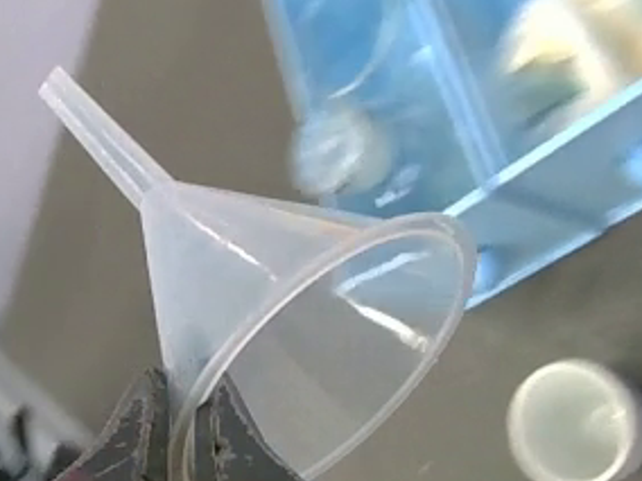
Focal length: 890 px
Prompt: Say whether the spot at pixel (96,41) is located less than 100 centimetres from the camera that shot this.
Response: yes

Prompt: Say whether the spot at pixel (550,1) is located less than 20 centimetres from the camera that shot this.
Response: no

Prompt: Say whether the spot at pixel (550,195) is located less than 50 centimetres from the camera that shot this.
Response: yes

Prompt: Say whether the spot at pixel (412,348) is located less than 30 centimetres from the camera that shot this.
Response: yes

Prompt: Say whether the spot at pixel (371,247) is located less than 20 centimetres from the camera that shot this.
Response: yes

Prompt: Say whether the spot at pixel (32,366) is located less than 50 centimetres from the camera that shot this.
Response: no

